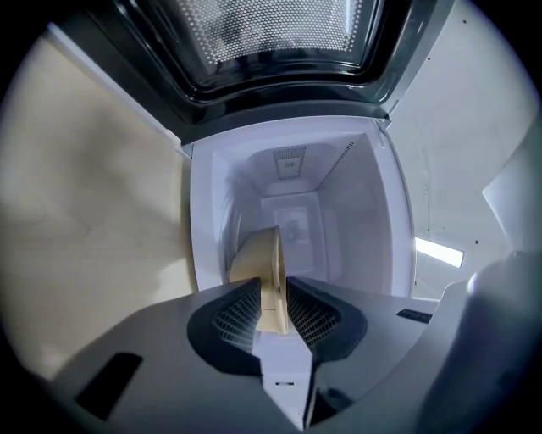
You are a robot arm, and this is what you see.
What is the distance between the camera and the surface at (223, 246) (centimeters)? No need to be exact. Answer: 13cm
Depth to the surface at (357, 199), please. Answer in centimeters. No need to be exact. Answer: 16cm
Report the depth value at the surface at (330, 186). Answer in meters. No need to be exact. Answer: 0.26m
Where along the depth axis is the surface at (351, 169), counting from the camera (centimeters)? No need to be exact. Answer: 16cm
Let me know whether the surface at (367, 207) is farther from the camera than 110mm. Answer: yes
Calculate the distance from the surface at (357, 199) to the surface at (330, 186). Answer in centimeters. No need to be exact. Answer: 10cm
